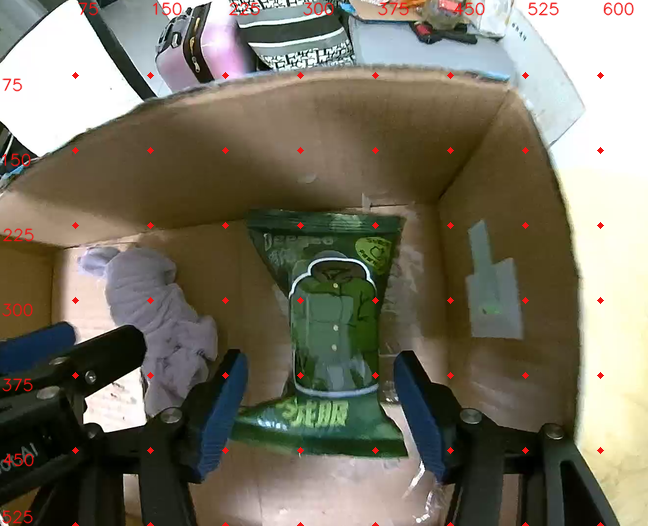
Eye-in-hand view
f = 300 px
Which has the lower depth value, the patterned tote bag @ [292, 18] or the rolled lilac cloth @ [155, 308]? rolled lilac cloth
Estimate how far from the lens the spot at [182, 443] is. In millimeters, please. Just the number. 62
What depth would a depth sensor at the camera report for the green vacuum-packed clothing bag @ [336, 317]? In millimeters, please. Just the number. 109
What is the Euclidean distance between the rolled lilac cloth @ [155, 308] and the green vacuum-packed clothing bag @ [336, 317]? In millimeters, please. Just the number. 95
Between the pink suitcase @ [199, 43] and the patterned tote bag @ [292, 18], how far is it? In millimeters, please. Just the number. 236
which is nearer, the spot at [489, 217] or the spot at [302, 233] spot at [489, 217]
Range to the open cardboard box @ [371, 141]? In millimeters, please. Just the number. 98
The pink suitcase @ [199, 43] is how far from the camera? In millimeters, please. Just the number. 541
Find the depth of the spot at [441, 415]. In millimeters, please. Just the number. 74
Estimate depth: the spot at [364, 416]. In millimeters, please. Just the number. 101
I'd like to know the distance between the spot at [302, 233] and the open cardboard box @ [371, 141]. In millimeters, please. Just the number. 52
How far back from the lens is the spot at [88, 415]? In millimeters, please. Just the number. 151
